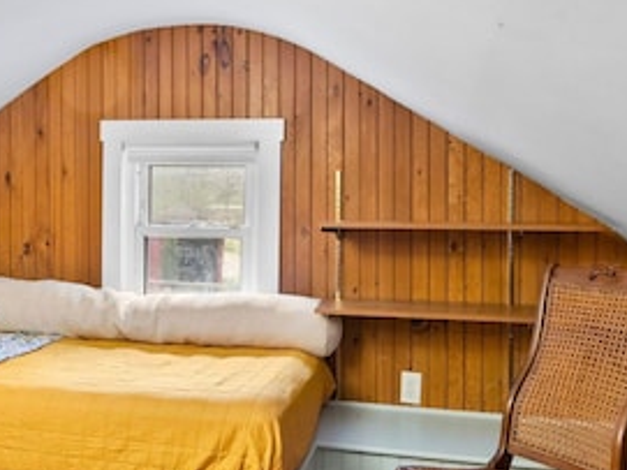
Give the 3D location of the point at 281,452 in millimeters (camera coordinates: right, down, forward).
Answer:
(-106, 667, 2198)

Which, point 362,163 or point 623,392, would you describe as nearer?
point 623,392

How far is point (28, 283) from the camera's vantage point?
3353mm

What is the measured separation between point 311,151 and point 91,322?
4.20 ft

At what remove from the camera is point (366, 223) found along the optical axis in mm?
2943

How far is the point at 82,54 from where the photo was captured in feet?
11.2

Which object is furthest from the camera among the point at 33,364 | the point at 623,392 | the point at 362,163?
the point at 362,163

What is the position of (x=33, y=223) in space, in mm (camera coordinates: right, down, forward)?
(-1429, -61, 3516)

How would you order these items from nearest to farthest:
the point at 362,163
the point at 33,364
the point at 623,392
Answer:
the point at 623,392
the point at 33,364
the point at 362,163

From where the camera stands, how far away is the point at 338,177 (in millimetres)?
3089

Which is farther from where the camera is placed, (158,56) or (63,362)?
(158,56)

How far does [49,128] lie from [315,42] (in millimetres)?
1572

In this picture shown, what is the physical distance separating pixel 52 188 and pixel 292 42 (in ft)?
4.62

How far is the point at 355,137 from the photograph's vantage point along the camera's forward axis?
3184 millimetres

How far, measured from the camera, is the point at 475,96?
1872 millimetres

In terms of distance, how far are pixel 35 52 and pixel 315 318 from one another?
5.66 feet

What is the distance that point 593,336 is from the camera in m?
2.31

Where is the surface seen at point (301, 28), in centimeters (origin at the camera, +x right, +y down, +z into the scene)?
(-5, -73, 250)

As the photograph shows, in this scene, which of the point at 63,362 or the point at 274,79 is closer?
the point at 63,362

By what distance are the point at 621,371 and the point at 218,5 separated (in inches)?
76.7

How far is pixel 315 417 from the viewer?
2.69m

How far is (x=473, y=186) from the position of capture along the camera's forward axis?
3105 millimetres

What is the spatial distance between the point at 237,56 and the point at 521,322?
171 centimetres
